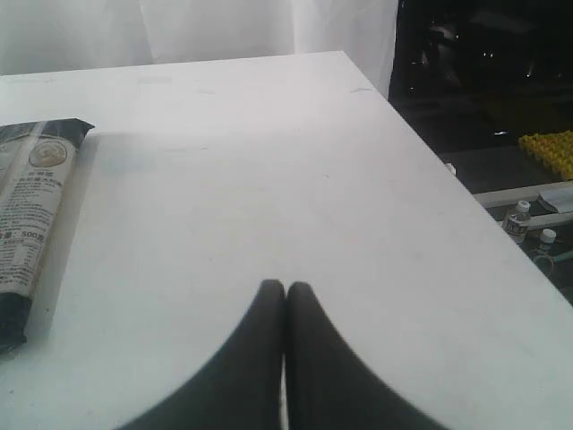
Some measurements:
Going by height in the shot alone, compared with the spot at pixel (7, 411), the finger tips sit higher.
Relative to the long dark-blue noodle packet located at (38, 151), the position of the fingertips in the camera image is lower.
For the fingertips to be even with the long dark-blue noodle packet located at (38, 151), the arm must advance 0.313 meters.
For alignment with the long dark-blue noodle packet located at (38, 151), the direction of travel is left.
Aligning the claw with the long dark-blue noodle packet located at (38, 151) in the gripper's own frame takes 0.230 meters to the left and 0.037 meters down.
